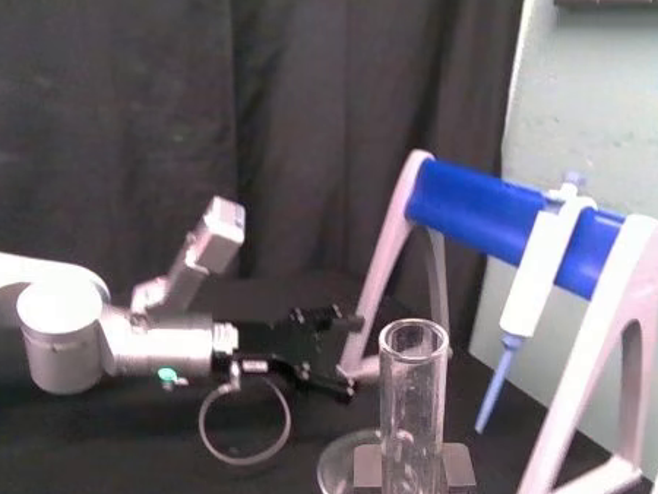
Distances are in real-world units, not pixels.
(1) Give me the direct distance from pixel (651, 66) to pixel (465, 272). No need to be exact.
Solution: Roughly 51 centimeters
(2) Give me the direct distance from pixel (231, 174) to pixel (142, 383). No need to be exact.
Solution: Roughly 37 centimeters
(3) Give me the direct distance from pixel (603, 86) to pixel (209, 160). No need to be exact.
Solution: Roughly 61 centimeters
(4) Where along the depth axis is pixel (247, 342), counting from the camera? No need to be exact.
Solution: Roughly 52 centimeters
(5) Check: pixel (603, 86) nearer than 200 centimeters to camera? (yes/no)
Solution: Yes
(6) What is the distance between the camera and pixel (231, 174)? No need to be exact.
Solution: Roughly 91 centimeters
